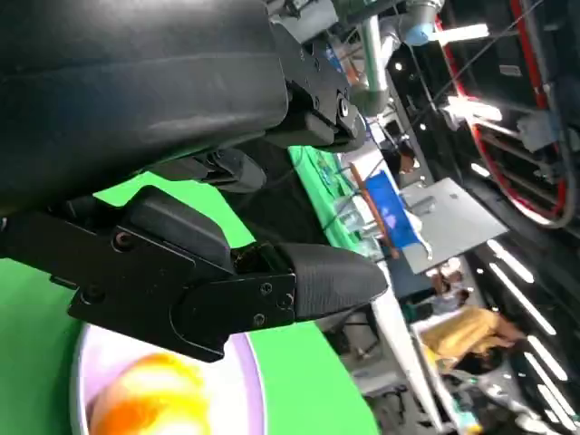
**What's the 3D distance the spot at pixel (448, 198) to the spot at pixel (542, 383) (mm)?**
4472

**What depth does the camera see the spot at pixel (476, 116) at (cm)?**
517.8

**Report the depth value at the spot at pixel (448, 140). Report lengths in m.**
5.586

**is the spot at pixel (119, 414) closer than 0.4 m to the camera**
Yes

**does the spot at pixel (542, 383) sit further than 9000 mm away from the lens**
No

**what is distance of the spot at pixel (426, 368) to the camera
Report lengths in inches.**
90.5

